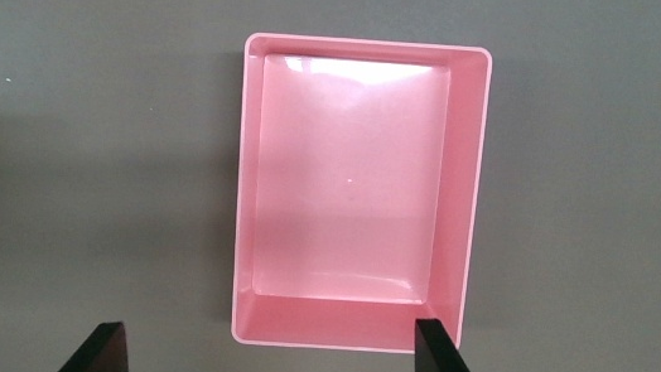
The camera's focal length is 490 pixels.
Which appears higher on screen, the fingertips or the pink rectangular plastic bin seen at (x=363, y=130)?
The pink rectangular plastic bin seen at (x=363, y=130).
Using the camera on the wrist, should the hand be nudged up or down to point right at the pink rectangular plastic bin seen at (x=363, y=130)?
Up.
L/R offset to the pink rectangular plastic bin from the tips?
Right 9 centimetres.
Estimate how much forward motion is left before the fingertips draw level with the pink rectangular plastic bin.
42 centimetres.
